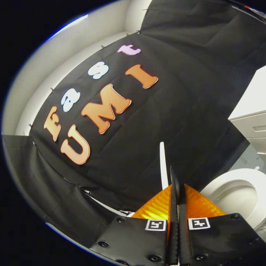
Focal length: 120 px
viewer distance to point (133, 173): 100.1 centimeters
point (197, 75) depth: 92.6 centimeters
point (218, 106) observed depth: 89.2 centimeters
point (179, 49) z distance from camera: 95.7 centimeters
